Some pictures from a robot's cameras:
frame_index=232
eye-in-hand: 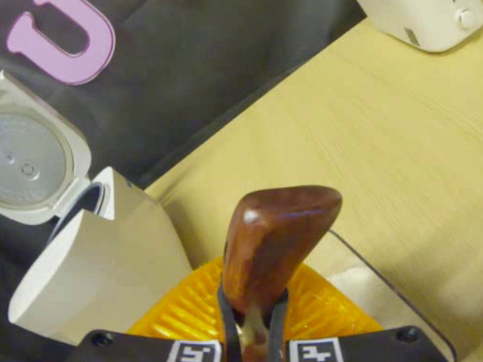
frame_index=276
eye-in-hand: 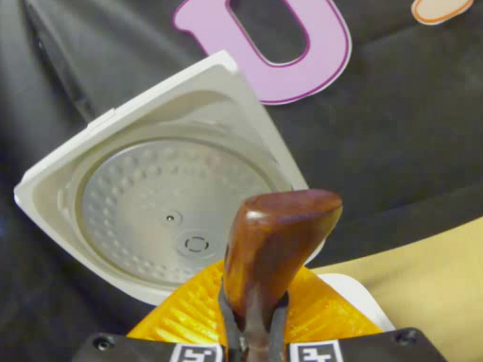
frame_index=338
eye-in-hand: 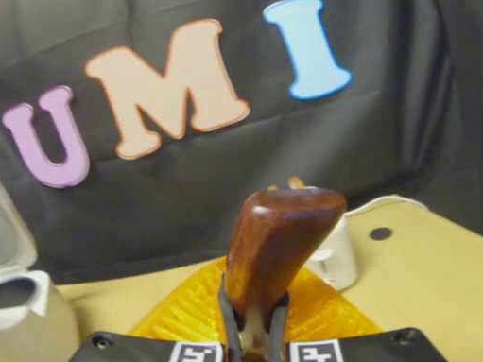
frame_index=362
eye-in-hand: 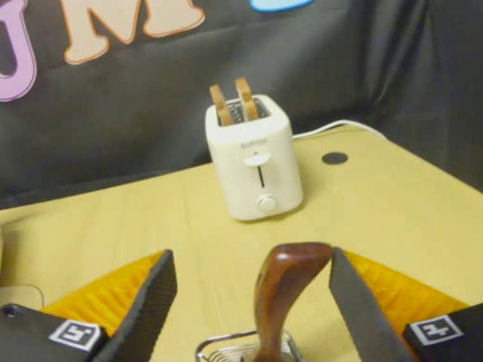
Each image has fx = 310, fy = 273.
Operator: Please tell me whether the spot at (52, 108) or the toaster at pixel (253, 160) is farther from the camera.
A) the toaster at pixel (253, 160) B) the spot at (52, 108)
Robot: B
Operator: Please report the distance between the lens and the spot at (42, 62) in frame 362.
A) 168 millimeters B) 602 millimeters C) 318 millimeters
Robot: B
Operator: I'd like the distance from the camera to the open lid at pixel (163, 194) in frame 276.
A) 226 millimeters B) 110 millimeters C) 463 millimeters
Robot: A
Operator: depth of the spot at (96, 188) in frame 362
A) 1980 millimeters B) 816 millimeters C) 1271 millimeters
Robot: B
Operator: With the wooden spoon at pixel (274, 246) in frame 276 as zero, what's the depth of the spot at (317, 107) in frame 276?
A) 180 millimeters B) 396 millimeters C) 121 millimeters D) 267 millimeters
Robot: B
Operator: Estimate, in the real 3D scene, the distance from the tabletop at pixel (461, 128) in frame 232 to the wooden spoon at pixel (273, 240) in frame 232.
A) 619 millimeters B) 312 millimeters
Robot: B
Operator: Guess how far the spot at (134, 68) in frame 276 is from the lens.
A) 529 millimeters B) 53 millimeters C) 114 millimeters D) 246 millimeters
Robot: A
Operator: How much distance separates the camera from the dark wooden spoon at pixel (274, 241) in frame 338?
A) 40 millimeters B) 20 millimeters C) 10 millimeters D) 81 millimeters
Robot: D
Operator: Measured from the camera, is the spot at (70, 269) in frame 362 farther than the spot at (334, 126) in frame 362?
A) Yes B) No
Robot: B
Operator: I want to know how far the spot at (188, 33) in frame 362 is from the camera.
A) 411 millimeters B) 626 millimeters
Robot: B
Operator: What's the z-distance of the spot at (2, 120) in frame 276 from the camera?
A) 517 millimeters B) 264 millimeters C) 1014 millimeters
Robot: A
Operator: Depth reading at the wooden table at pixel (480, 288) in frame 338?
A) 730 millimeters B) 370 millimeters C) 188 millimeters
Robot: B
